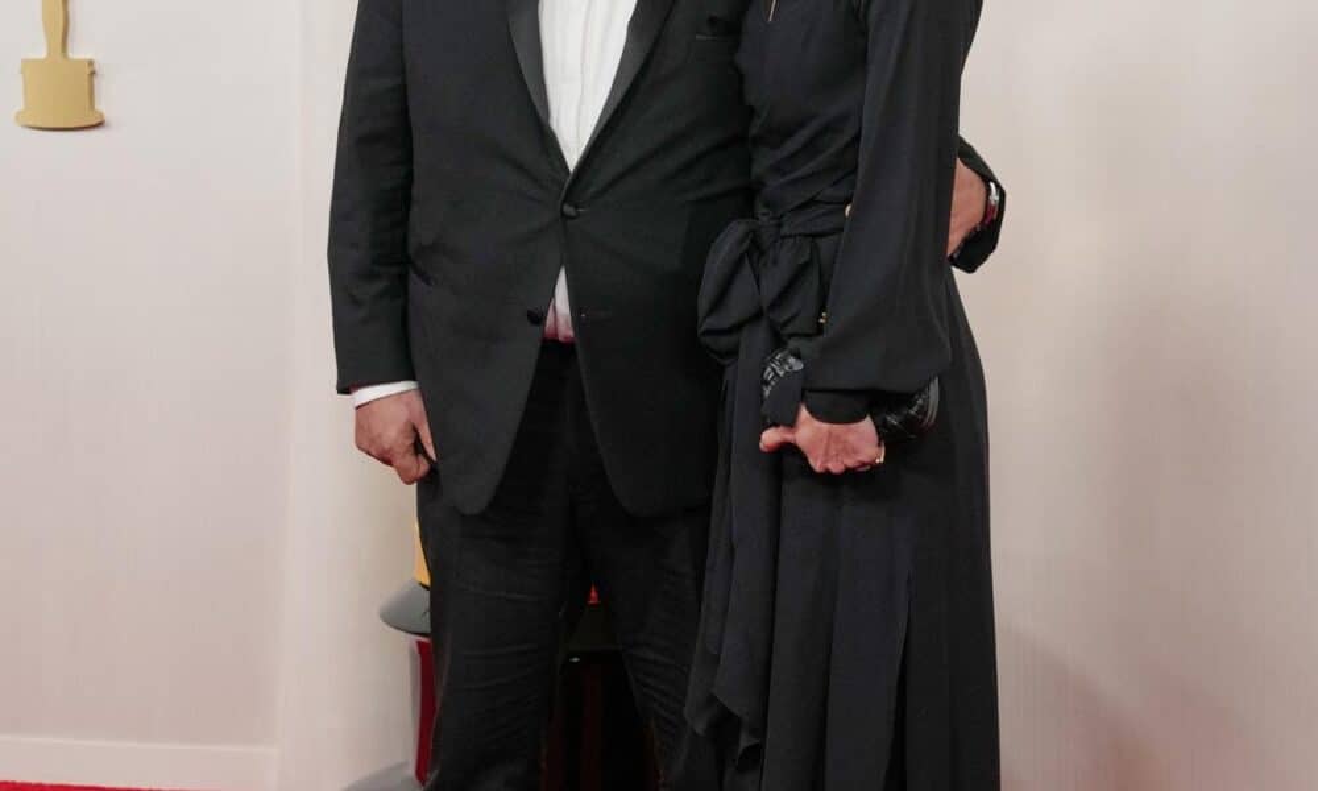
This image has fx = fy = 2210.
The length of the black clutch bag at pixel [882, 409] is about 0.23 meters.
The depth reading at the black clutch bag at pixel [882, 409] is 2.82 meters.
